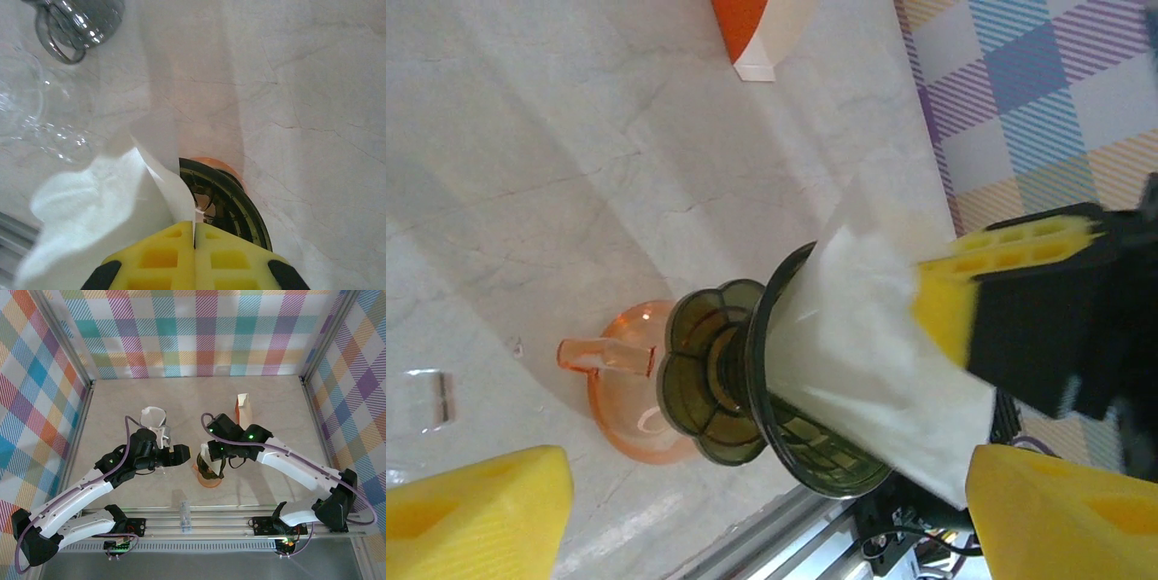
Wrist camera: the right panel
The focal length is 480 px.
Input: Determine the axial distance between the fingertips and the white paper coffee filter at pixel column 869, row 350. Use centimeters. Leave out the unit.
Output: 7.4
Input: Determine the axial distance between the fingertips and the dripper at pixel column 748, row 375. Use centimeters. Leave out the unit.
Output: 7.1
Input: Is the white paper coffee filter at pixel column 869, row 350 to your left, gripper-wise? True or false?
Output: false
